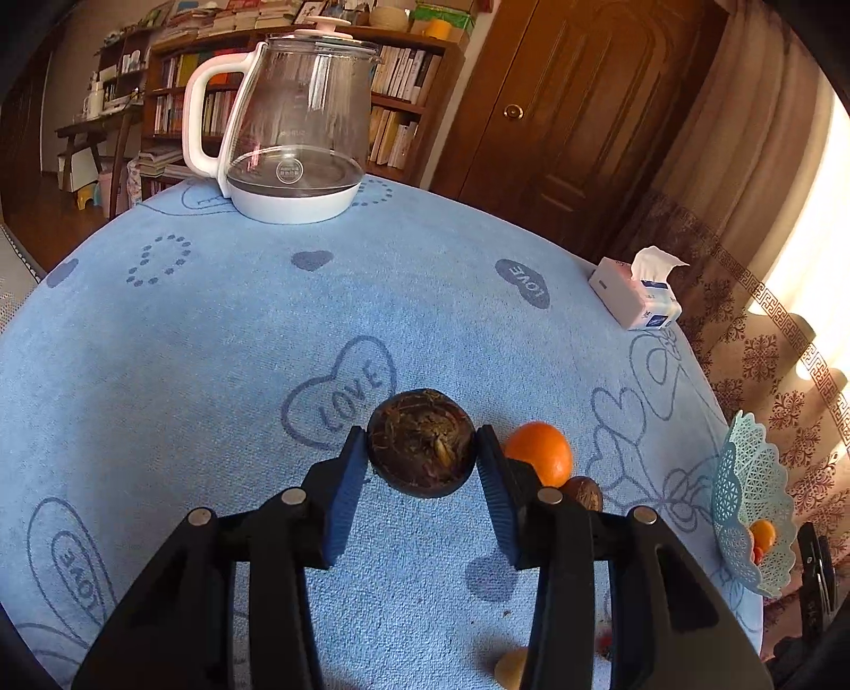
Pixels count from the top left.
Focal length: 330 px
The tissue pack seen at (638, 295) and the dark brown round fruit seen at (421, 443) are 13.6 inches apart.
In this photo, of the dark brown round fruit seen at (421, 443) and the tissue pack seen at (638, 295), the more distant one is the tissue pack.
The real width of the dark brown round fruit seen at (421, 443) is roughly 1.4 inches.
